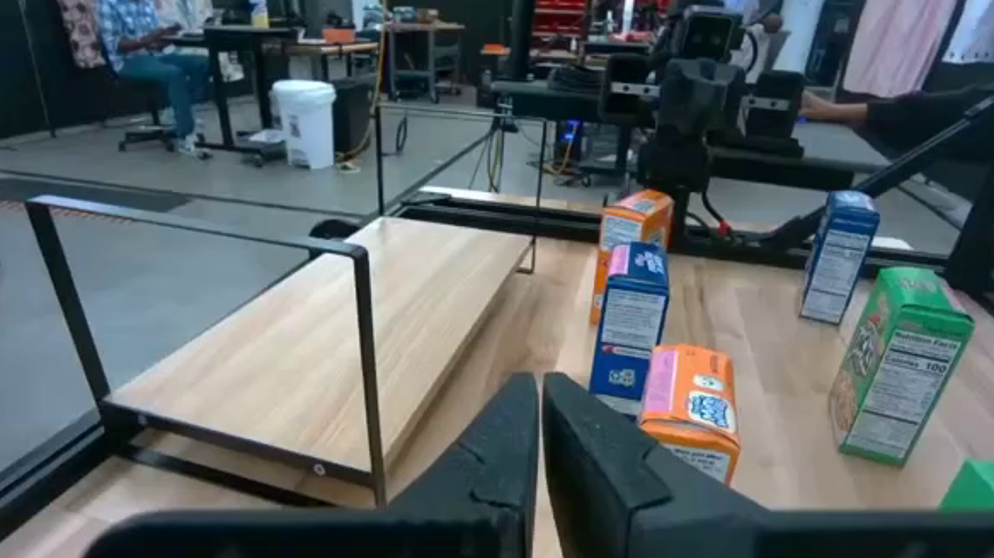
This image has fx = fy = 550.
The fingertips would come level with the orange box near (686, 405) after a forward move of 115 mm.
The fingertips would come level with the green cereal box near (914, 329) after a forward move of 224 mm.
In the gripper's frame, the orange box near (686, 405)'s up/down displacement from the approach line is 71 mm down.
From the hand's current position, the orange box near (686, 405) is to the right.
The left/right gap between the gripper fingers and the green cereal box near (914, 329) measures 259 mm right.
